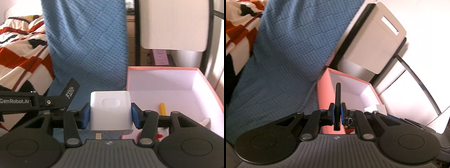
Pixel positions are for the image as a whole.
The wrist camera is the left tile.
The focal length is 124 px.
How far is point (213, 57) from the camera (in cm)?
39.9
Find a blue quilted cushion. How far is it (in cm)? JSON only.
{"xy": [88, 36], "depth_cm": 42.5}
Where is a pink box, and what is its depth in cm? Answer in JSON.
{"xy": [214, 94], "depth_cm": 28.9}
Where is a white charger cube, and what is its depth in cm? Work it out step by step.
Pixel: (111, 111)
Opposite edges: (110, 91), (111, 135)
Size in pixels = sqrt((111 - 110)^2 + (135 - 91)^2) = 44 px
Physical size ≈ 4.4 cm
Distance from the camera = focal length * physical size / size in pixels = 124 * 4.4 / 44 = 12.4 cm
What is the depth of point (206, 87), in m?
0.333
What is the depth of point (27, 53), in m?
0.479
